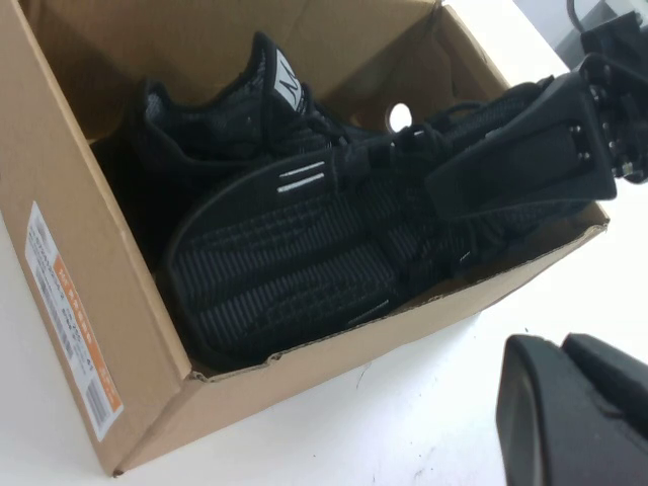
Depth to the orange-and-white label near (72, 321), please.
Approximately 28.4 centimeters
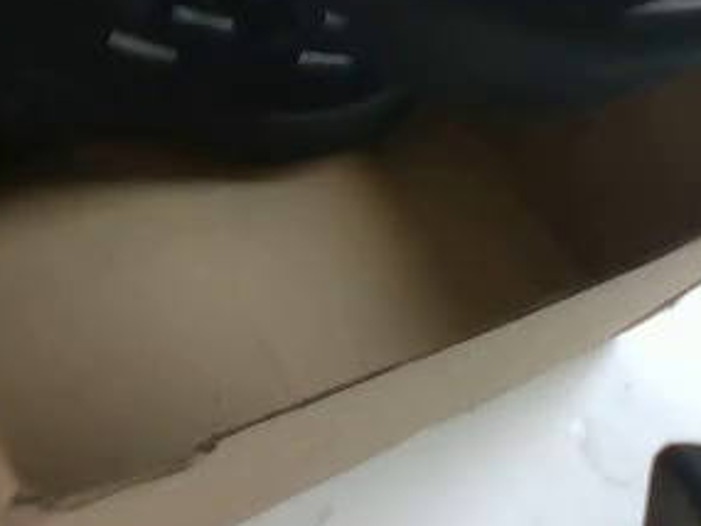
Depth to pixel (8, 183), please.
Approximately 38.5 centimeters
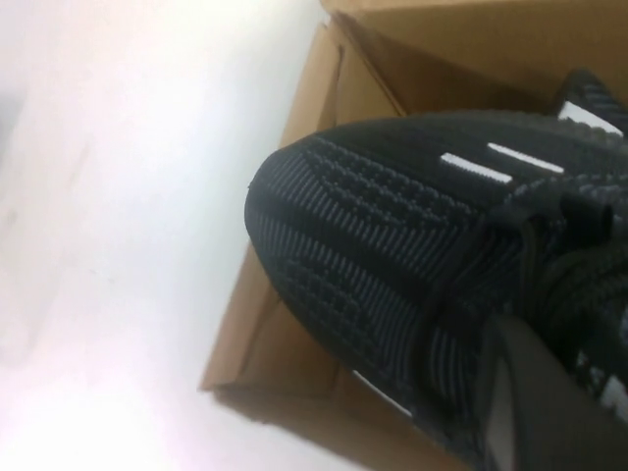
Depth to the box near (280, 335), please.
Approximately 33.4 centimeters
